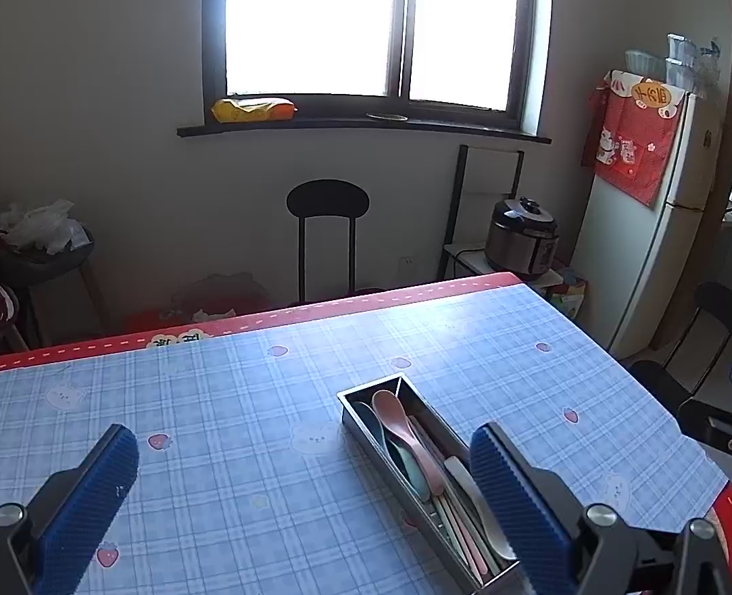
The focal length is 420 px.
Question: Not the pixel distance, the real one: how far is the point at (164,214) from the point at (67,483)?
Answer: 4 feet

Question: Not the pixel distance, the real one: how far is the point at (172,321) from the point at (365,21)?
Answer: 4 feet

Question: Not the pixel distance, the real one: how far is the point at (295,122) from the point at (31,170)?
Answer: 3 feet

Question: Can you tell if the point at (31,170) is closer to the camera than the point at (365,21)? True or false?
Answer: True

